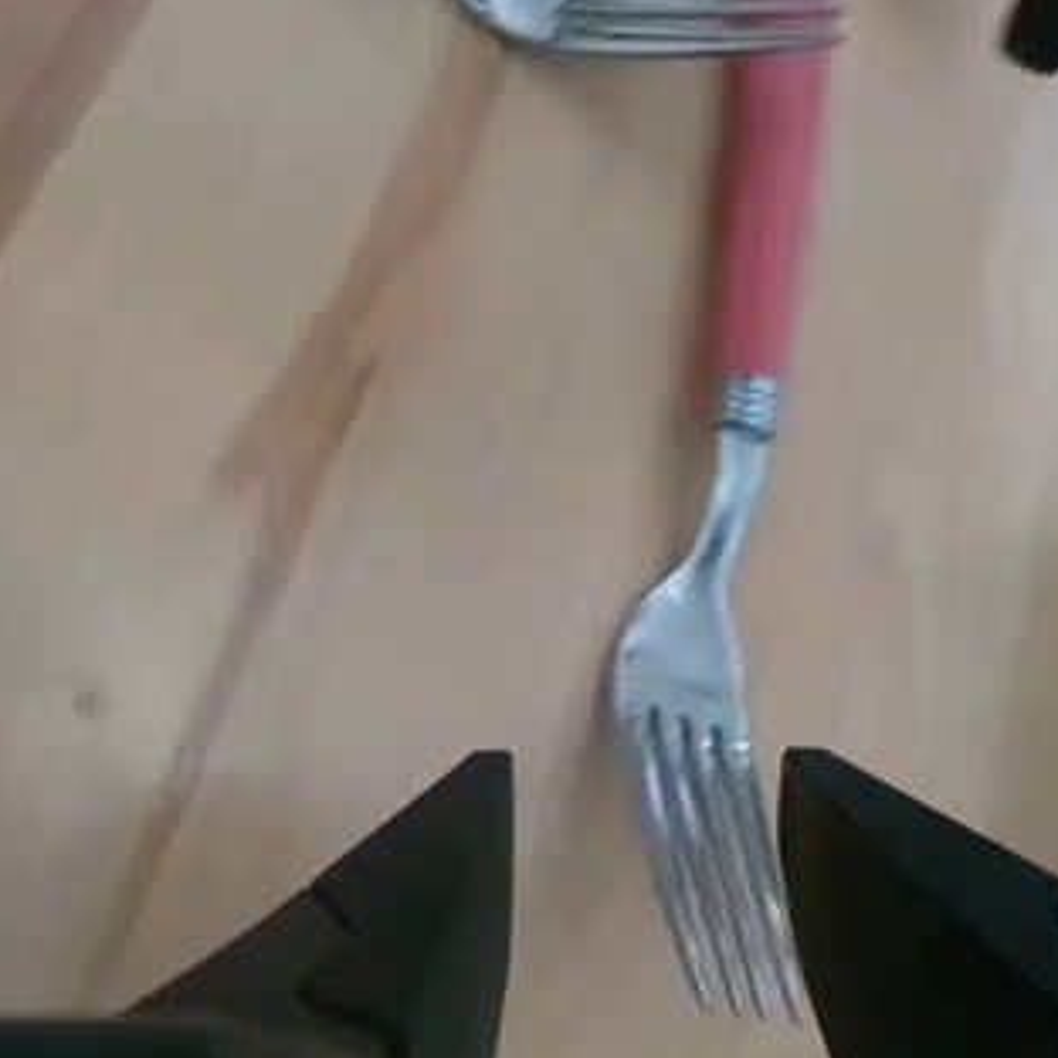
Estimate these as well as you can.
How wide does the red handle measure? Give it in cm.
1.6 cm
What's the camera's distance to the fork seen at (679, 696)?
(1) 16.7 cm (2) 28.1 cm
1
How distant is the red handle seen at (778, 83) from the fork seen at (679, 696)?
(1) 11.5 cm (2) 7.4 cm
1
